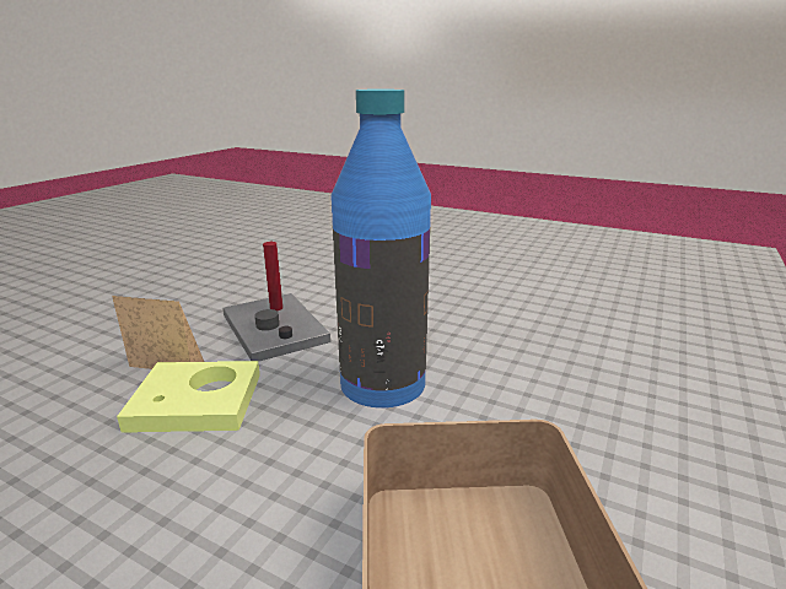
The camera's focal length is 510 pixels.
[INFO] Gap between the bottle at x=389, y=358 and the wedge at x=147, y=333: 11.9 centimeters
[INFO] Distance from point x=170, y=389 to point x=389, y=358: 16.0 centimeters
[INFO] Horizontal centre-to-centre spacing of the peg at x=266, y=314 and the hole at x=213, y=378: 9.5 centimeters
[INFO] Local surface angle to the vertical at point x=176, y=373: 90 degrees
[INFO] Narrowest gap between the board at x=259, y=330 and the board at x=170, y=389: 1.9 centimeters
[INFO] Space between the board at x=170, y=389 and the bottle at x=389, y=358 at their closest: 6.5 centimeters
